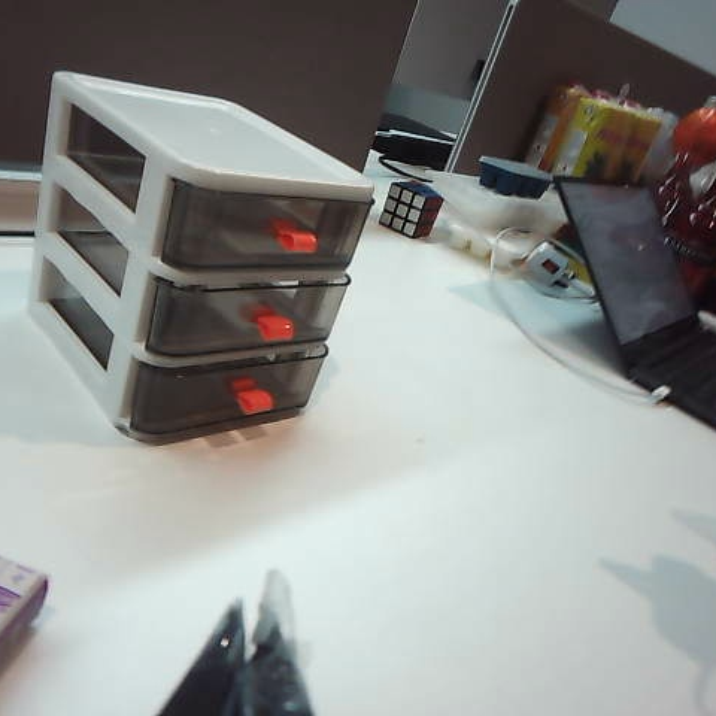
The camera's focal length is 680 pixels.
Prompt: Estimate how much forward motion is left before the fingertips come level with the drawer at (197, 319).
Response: approx. 25.4 cm

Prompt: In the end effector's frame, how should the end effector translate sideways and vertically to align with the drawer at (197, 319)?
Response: 5.6 cm left, 7.4 cm down

